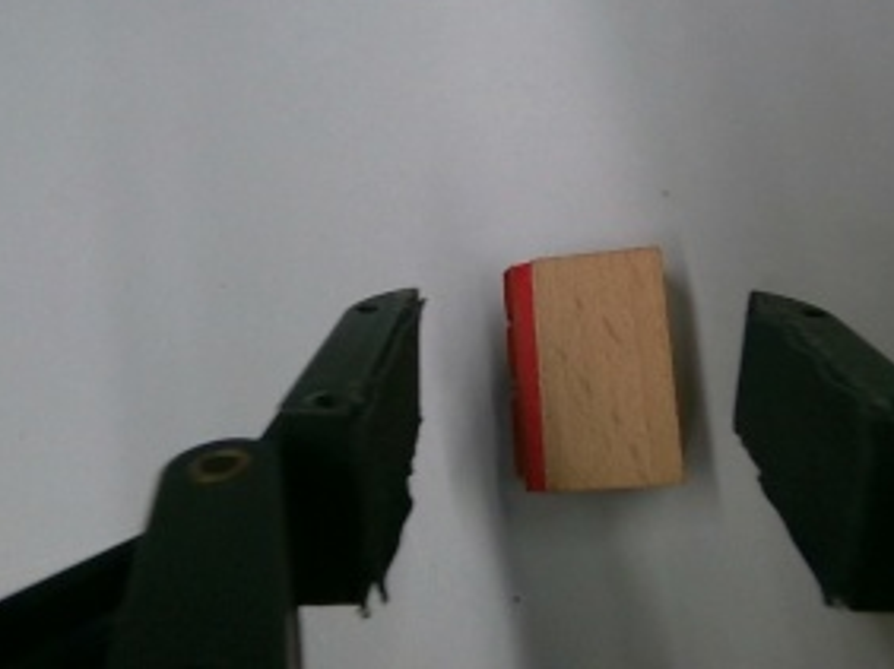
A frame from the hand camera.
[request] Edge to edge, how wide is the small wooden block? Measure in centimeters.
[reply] 2.4 cm
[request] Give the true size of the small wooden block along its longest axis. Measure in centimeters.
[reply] 3.5 cm
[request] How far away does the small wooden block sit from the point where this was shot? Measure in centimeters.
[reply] 10.4 cm
